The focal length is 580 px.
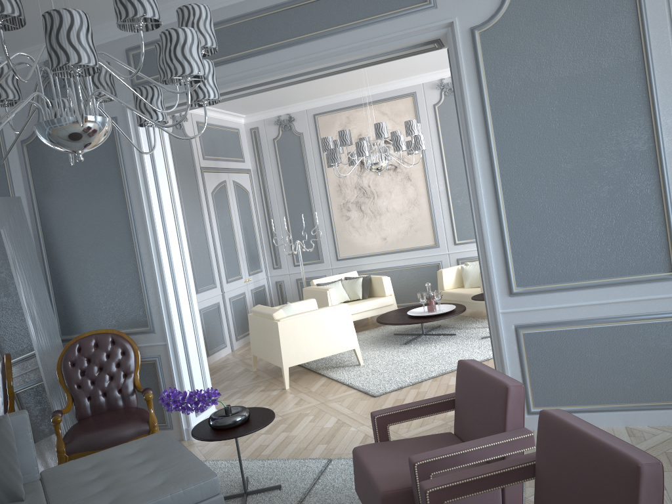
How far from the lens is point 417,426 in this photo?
11.4 feet

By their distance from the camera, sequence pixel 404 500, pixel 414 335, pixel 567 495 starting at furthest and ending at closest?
pixel 414 335
pixel 404 500
pixel 567 495

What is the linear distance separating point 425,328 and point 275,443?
2.78 m

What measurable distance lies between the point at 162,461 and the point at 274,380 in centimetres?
244

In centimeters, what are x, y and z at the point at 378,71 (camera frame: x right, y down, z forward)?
(46, -181, 619)

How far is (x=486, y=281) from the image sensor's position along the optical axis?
318 cm

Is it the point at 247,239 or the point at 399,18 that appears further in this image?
the point at 247,239

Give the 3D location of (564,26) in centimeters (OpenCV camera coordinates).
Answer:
(115, -108, 293)

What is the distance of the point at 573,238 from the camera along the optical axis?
3.01 meters

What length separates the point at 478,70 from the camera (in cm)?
306

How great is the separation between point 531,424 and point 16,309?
10.6ft

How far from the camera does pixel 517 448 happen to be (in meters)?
2.02

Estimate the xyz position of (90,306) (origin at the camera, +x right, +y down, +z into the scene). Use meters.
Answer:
(-1.70, 0.44, 4.02)

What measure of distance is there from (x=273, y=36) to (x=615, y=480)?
113 inches

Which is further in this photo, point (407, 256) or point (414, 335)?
point (407, 256)

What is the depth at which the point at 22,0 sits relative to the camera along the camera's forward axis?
3.16 m

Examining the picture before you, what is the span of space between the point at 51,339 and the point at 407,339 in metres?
3.15

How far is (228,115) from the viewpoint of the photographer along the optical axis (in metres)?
7.10

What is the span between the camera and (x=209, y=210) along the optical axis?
6402 millimetres

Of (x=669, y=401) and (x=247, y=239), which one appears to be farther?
(x=247, y=239)

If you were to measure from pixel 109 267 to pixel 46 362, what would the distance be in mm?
736

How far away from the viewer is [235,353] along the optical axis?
6353 millimetres

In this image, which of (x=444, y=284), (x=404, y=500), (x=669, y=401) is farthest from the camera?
(x=444, y=284)
